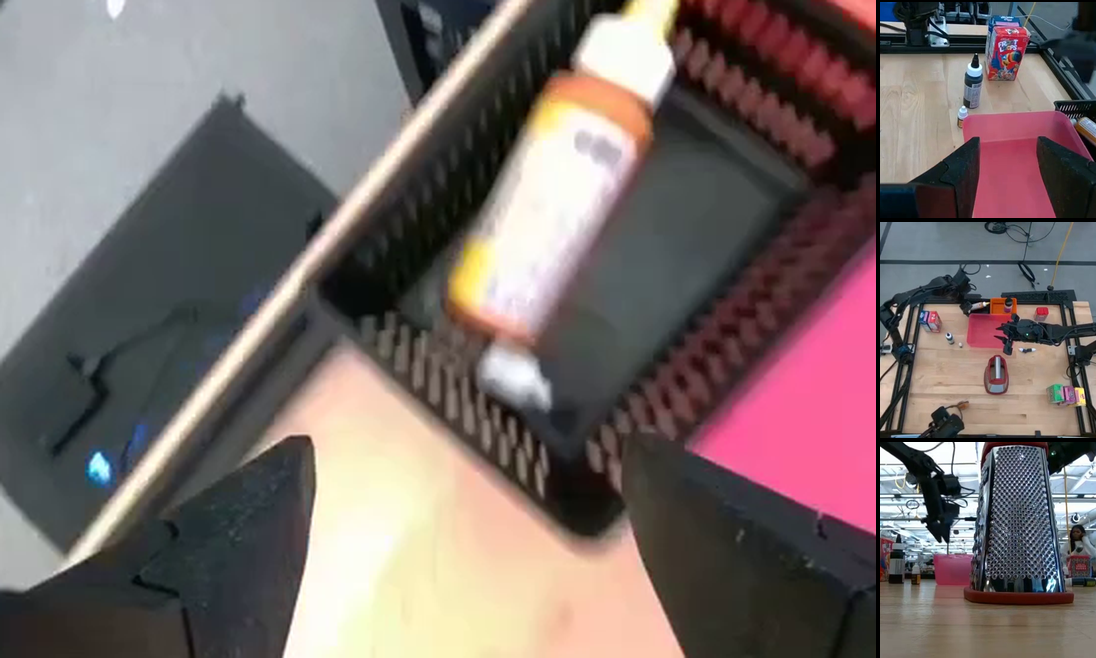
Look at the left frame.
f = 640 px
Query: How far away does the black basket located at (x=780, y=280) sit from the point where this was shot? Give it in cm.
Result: 18.9 cm
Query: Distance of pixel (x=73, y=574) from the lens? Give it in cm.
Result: 6.0 cm
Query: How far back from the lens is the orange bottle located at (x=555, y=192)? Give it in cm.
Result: 19.1 cm
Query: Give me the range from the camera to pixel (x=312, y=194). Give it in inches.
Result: 23.7 in
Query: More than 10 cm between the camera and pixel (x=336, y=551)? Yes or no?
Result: yes
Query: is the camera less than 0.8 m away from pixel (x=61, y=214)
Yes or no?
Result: no
